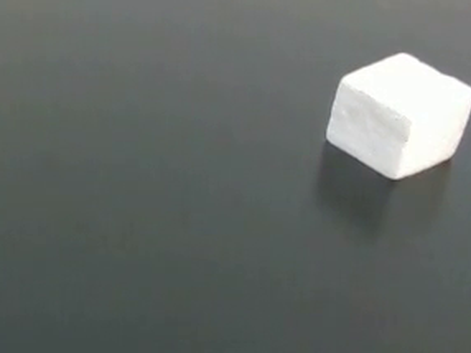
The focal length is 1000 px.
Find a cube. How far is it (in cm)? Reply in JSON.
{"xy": [399, 112], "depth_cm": 33.9}
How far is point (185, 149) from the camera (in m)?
0.36
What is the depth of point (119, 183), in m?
0.34
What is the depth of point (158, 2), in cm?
46.0
